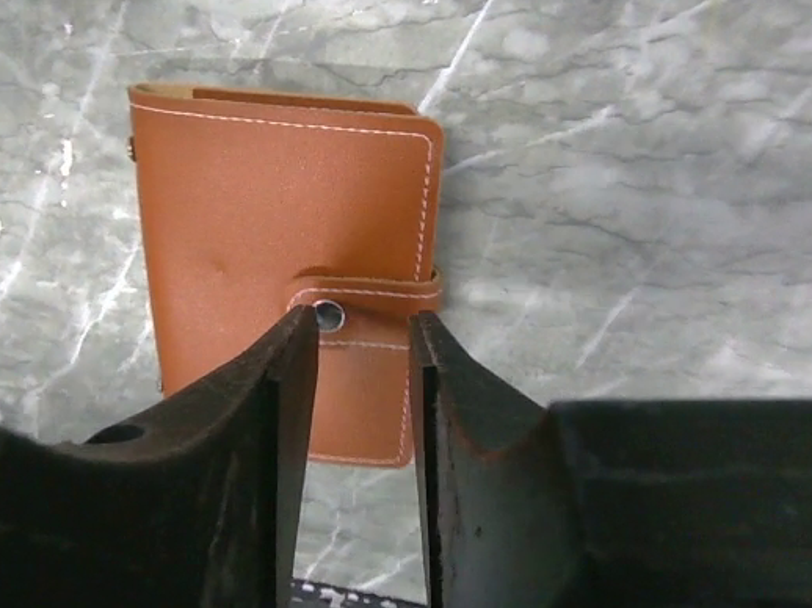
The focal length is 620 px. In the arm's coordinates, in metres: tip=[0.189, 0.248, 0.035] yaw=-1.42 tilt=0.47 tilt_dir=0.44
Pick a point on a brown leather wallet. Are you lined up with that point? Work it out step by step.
Brown leather wallet: pixel (282, 202)
Where the gripper would land: (378, 300)
Offset right in the image ≈ -0.024 m
Offset up in the image ≈ 0.024 m
Image right, in the arm's axes = (cos(yaw), sin(yaw)) = (cos(-1.42), sin(-1.42)) = (0.150, -0.989)
Image up, in the arm's axes = (-sin(yaw), cos(yaw)) = (0.989, 0.150)
Move = offset right · image right + offset up · image up = -0.024 · (0.150, -0.989) + 0.024 · (0.989, 0.150) = (0.020, 0.027) m
Goal = tip + move = (0.189, 0.248) + (0.020, 0.027) = (0.209, 0.275) m
Distance to move = √(0.020² + 0.027²) = 0.034 m
Lined up (within 0.02 m)? 0.034 ≥ 0.02, so no
